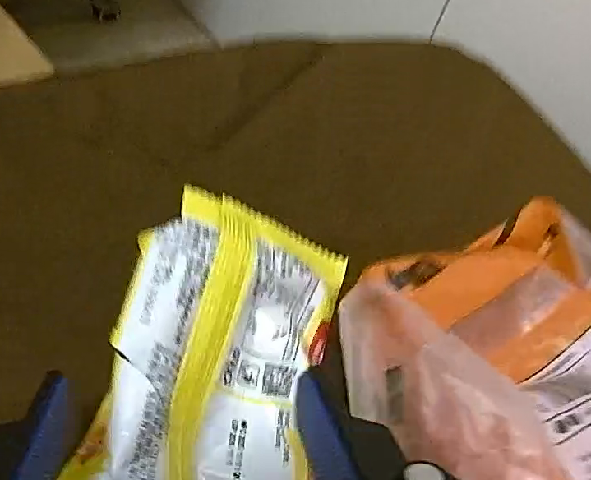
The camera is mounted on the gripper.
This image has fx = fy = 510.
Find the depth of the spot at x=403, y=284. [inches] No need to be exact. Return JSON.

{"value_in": 6}

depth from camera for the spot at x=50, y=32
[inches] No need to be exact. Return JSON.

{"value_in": 39}

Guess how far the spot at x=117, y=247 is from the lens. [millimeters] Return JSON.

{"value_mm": 162}

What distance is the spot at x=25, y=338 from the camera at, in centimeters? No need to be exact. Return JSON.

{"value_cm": 13}

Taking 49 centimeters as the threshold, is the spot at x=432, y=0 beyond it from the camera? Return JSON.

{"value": true}

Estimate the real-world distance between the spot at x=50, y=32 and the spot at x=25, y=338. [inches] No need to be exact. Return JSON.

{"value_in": 43}

